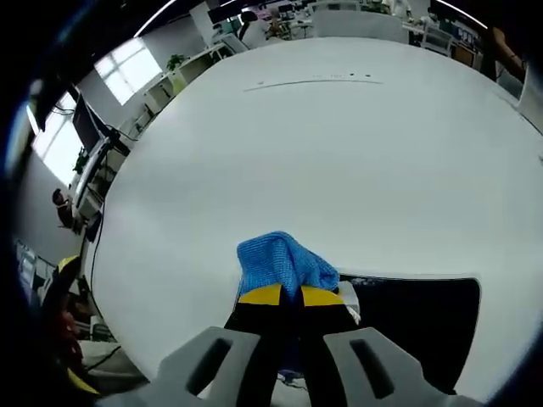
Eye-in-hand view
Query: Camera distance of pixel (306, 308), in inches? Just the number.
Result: 3.0
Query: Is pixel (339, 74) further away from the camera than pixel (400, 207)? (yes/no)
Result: yes
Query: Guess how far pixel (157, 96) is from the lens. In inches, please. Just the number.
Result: 111.9
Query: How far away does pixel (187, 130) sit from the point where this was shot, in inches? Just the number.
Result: 12.8
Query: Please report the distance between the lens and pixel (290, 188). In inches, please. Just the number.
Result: 7.1
